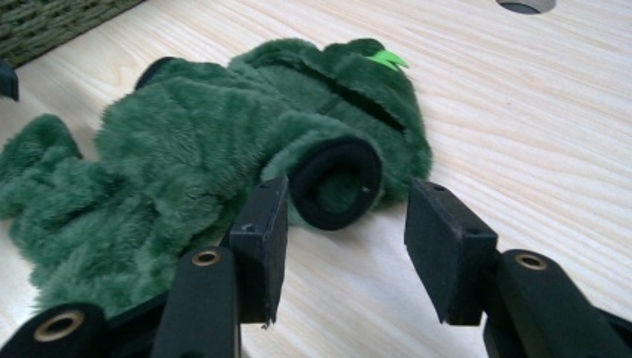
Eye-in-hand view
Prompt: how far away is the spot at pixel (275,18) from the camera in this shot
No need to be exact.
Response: Maybe 28 cm.

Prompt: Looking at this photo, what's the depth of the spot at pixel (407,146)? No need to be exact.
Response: About 18 cm from the camera.

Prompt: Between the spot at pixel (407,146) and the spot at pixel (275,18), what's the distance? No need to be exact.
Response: Around 18 cm.

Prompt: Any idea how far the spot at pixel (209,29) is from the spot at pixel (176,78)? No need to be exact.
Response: Best guess: 14 cm.

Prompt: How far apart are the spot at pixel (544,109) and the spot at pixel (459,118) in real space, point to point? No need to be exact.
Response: They're about 6 cm apart.

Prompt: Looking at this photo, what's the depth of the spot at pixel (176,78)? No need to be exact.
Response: That's 17 cm.

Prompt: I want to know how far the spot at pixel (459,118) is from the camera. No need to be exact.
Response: The camera is 21 cm from the spot at pixel (459,118).

